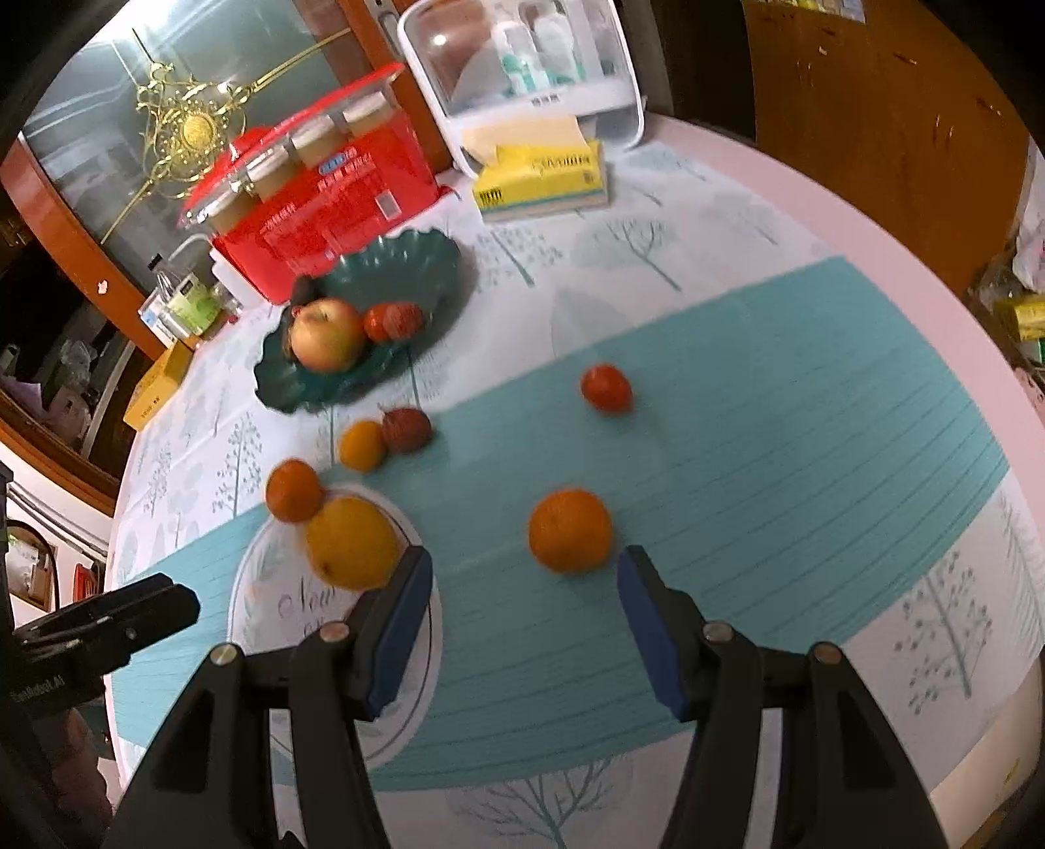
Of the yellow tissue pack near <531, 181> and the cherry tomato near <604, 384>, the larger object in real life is the yellow tissue pack.
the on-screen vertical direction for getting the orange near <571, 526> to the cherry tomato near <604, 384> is up
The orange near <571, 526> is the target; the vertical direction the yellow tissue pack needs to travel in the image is down.
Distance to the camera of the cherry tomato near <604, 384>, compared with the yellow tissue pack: closer.
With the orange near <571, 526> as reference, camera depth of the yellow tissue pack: farther.
